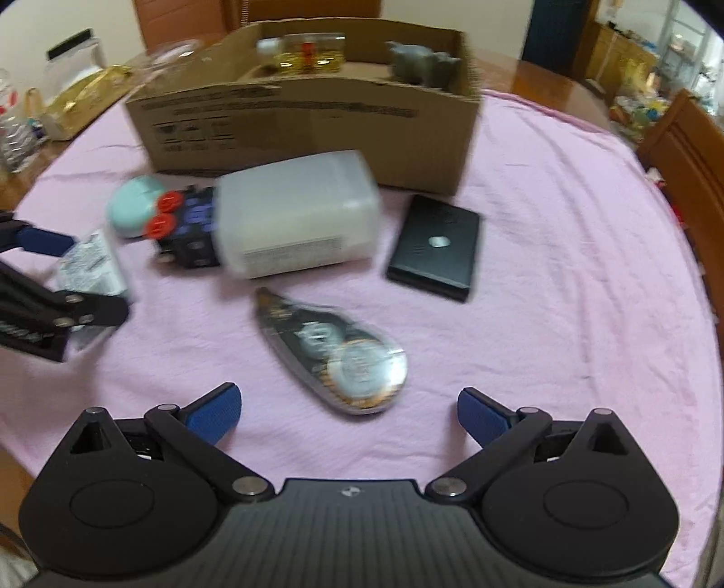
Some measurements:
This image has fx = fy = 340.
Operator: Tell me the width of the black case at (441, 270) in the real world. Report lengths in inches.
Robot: 1.8
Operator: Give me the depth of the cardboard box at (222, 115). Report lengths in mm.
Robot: 183
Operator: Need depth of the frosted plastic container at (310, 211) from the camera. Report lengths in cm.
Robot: 16.0
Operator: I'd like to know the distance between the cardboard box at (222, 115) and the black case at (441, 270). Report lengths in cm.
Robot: 17.1
